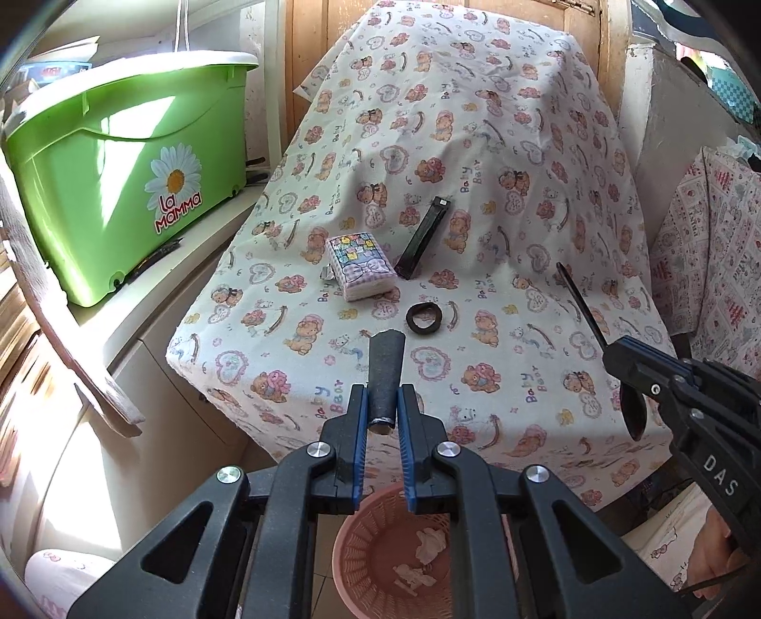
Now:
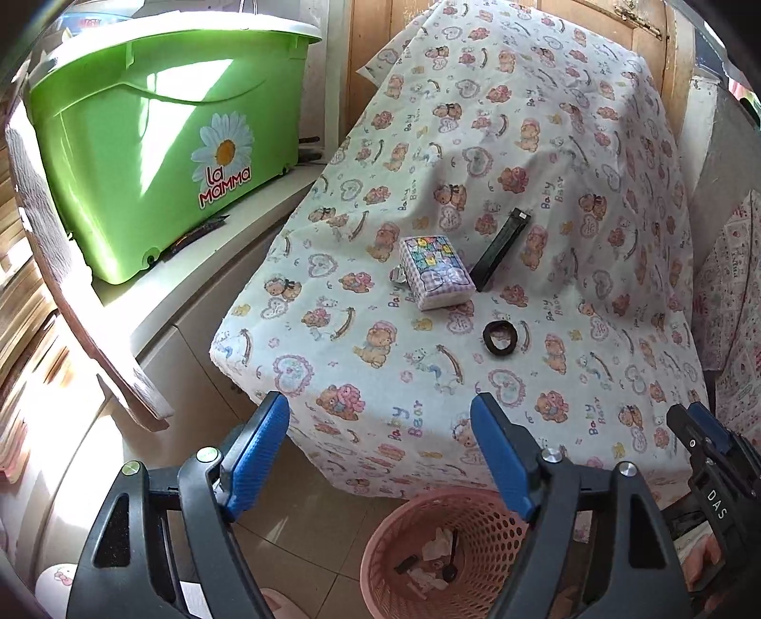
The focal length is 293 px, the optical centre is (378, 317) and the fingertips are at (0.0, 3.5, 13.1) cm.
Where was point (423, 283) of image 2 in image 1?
[344, 276]
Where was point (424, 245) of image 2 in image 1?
[347, 243]
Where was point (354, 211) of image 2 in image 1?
[288, 221]
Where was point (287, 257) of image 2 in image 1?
[231, 269]
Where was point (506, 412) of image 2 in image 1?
[425, 386]
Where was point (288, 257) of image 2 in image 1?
[232, 269]
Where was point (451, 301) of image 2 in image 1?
[374, 289]
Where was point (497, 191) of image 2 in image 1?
[416, 183]
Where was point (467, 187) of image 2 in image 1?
[387, 184]
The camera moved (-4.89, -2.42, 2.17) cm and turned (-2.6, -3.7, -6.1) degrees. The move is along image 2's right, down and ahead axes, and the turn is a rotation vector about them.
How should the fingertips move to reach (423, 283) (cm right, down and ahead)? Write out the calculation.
Match in image 1: (344, 276)
Lens distortion: small
Corrected for the turn = (344, 276) rotated by (2.6, 3.7, 6.1) degrees = (368, 260)
Parallax in x = 368 - 423 = -55 px
Pixels from centre = 368 - 378 = -10 px
Depth = (focal length * move right - pixels from centre * move ahead) / parallax = (293 * (-4.89) - (-10) * 2.17) / (-55) = (-1432.77 - (-21.7)) / (-55) = -1411.07 / (-55) = 25.7 cm
Right of the camera = (x - centre x) * depth / focal length = (423 - 378) * 25.7 / 293 = 3.9 cm
Down from the camera = (y - centre y) * depth / focal length = (283 - 317) * 25.7 / 293 = -3.0 cm
Offset = (right, down, depth) - fingertips = (3.9, -3.0, 25.7) - (0.0, 3.5, 13.1) = (3.9, -6.5, 12.6) cm
Between the fingers? no
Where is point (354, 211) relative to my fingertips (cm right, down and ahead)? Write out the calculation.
Match in image 1: (288, 221)
Lens distortion: too large to triangulate
Estimated depth ≈ 31.6 cm
Right of the camera ≈ -2.8 cm
Down from the camera ≈ -12.1 cm
Offset = (right, down, depth) - fingertips = (-2.8, -12.1, 31.6) - (0.0, 3.5, 13.1) = (-2.8, -15.6, 18.5) cm
Between the fingers? no
